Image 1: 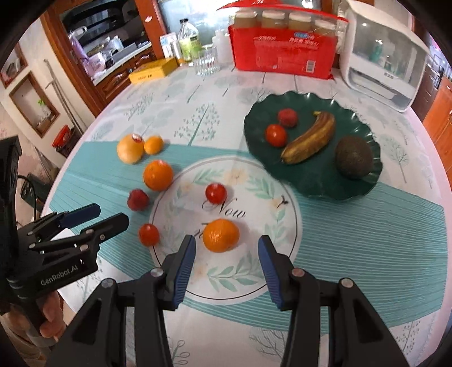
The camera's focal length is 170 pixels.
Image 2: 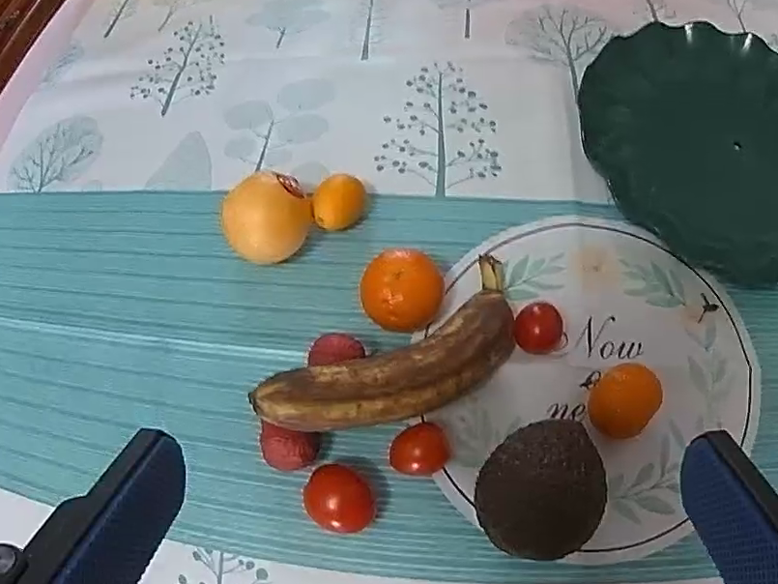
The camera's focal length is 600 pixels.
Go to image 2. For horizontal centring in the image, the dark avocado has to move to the left.
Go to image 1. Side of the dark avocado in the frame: right.
